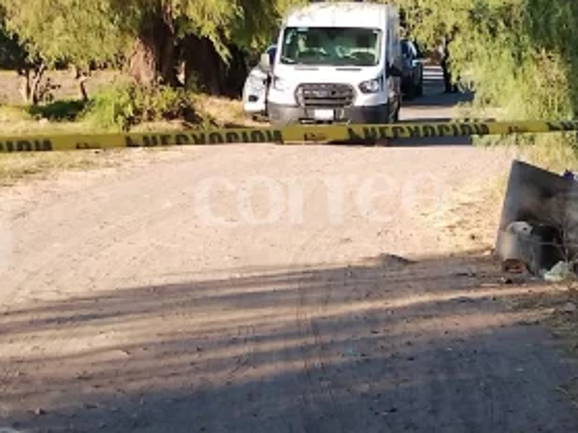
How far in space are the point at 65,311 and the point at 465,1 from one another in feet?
15.0

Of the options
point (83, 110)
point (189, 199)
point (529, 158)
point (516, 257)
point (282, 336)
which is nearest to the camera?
point (282, 336)

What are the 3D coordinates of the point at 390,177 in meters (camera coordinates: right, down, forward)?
(1.48, -0.57, 18.71)

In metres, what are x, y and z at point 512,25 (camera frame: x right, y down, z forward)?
(1.98, -1.68, 11.27)

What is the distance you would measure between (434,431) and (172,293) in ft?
13.4

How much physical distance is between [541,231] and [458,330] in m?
2.32

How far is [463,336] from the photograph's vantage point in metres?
8.74

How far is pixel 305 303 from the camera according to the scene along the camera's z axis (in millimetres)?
9865

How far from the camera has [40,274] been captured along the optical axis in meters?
11.3

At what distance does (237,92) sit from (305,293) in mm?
23644

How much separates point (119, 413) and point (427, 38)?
21.9ft

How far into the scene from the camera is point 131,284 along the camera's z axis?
10733mm

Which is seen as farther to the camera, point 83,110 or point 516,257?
point 83,110

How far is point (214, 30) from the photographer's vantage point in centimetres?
2579

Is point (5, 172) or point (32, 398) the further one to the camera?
point (5, 172)

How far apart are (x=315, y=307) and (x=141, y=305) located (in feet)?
4.38

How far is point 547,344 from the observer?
847 centimetres

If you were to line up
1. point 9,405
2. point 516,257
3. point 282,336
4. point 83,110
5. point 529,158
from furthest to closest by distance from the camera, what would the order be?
point 83,110
point 529,158
point 516,257
point 282,336
point 9,405

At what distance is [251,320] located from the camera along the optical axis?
367 inches

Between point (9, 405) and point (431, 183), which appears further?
point (431, 183)

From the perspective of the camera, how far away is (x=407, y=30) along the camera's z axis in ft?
43.3

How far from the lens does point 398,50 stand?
2673cm

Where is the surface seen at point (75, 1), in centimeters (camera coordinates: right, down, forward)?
(-408, -412, 2461)
